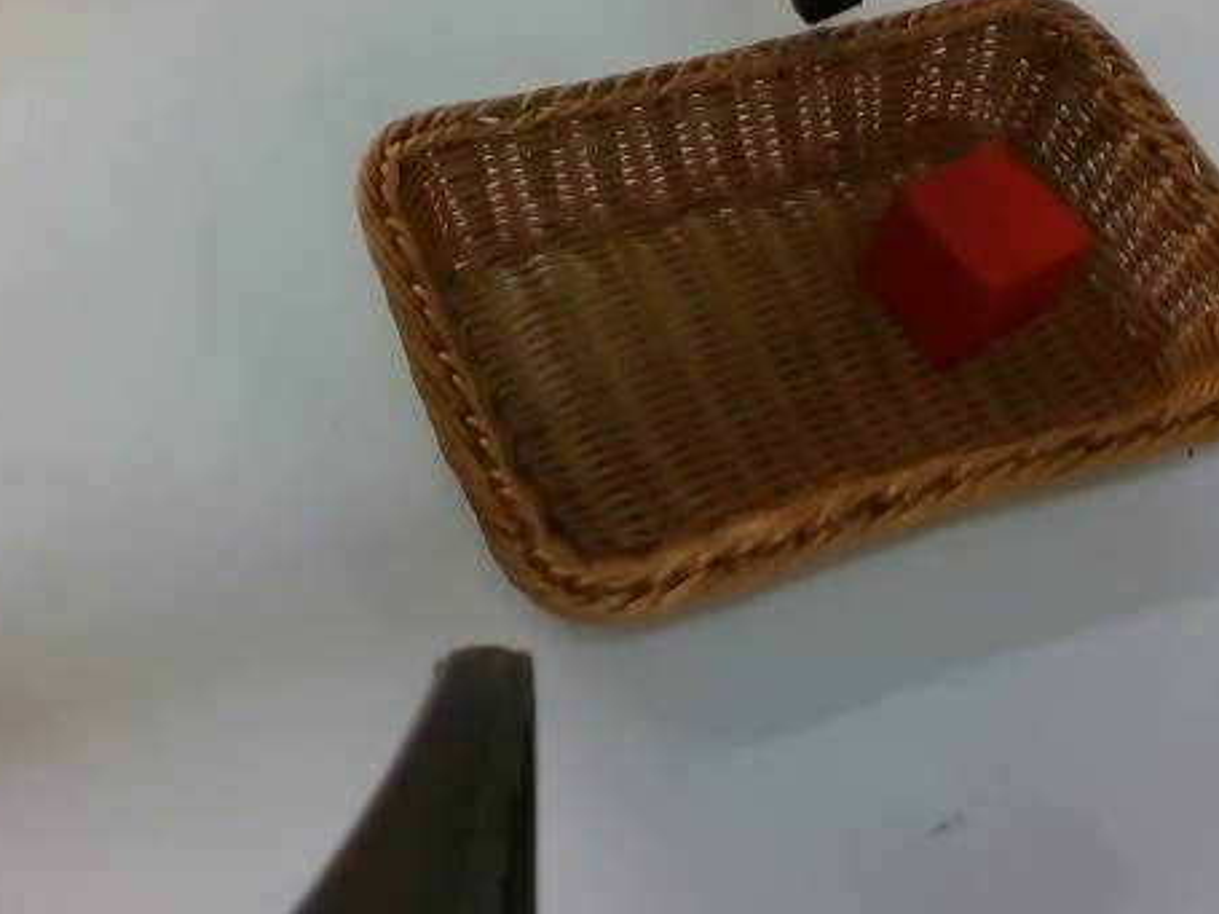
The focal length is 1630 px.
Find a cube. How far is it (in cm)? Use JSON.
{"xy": [976, 250], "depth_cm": 54.7}
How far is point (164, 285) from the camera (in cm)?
58.7
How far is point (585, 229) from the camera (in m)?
0.600
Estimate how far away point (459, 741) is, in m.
0.097
